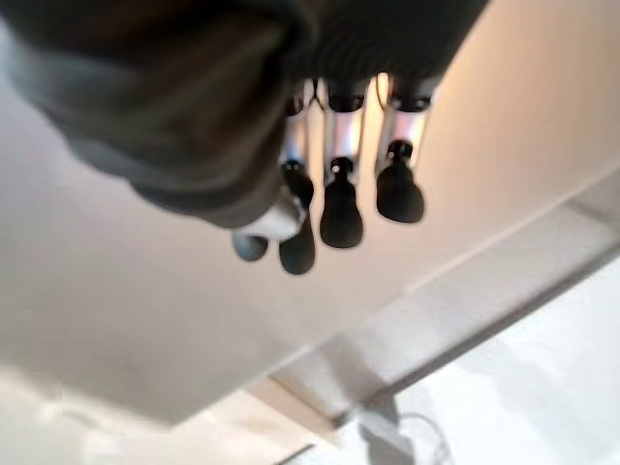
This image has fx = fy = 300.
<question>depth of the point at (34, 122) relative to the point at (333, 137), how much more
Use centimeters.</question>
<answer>4.2</answer>
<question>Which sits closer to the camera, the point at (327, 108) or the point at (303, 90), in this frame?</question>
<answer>point at (303, 90)</answer>
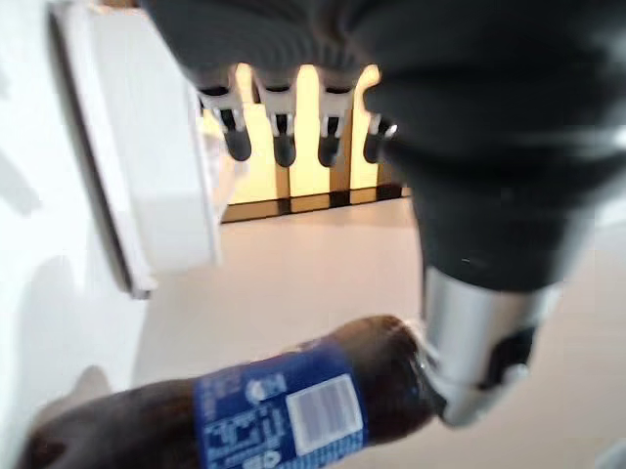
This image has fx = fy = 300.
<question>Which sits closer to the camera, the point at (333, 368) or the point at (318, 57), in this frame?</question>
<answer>point at (318, 57)</answer>
